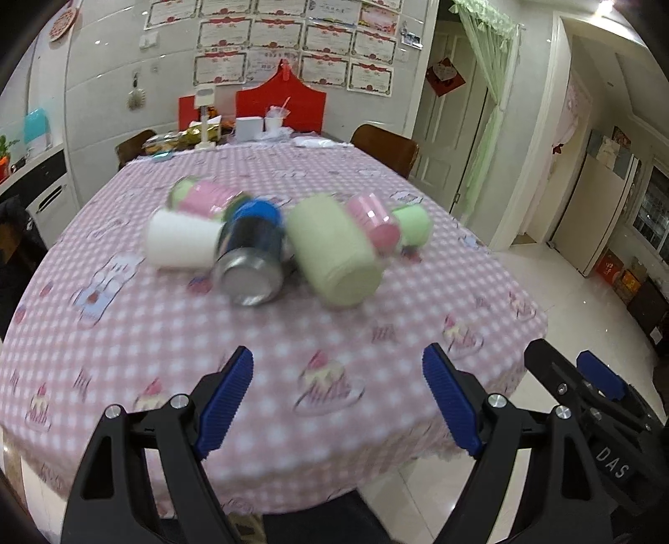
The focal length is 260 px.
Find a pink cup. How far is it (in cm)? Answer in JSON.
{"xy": [379, 225], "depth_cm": 31.0}
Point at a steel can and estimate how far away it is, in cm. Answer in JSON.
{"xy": [247, 270], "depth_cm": 20.9}
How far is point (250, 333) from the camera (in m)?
0.219
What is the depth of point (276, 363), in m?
0.201
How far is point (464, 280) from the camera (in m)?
0.327
